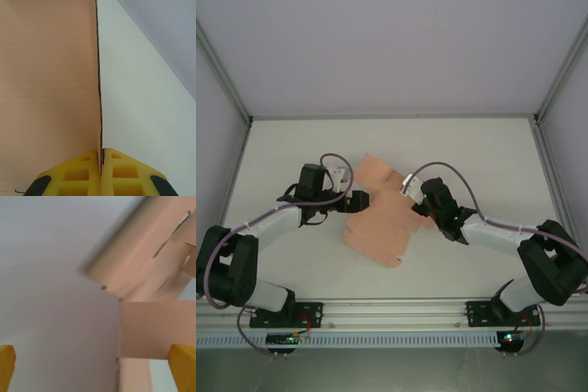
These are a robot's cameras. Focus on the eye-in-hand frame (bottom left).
How far away from the viewer does the spot at pixel (58, 348) sit in centimetres?
17.3

How far away from the viewer does the box near (161, 333) sit in centimetres?
10.1

How far away from the viewer does the spot at pixel (104, 324) sit in centimetres?
22.1

How far away from the viewer does the spot at pixel (37, 384) sit in centimetres?
15.1

How far away from the viewer does the spot at pixel (68, 206) sit in centimetres?
22.8

